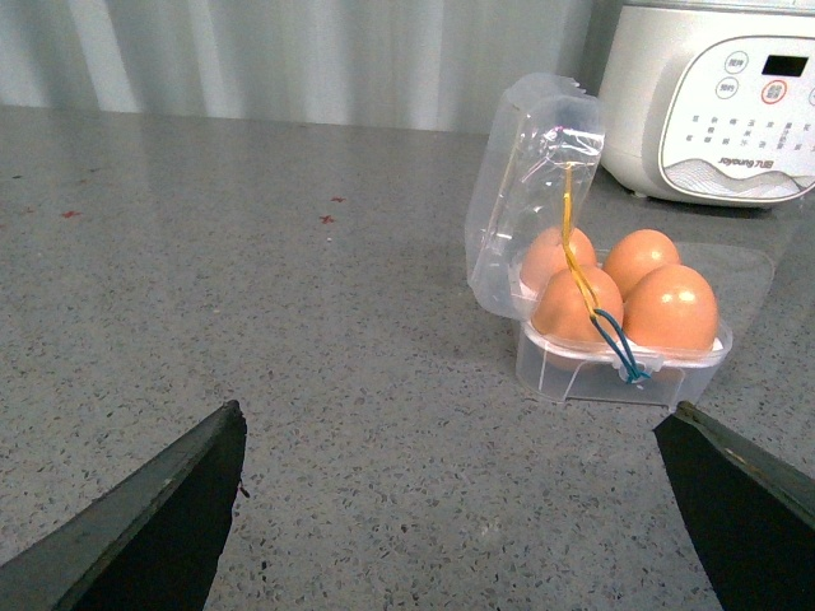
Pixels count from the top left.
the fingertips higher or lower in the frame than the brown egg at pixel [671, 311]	Lower
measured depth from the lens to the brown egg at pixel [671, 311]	227 mm
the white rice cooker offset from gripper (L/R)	Right: 241 mm
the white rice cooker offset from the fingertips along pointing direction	375 mm
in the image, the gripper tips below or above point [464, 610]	Above
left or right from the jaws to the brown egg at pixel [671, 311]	Right
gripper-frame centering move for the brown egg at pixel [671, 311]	Right: 111 mm and down: 43 mm
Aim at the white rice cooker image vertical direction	Up
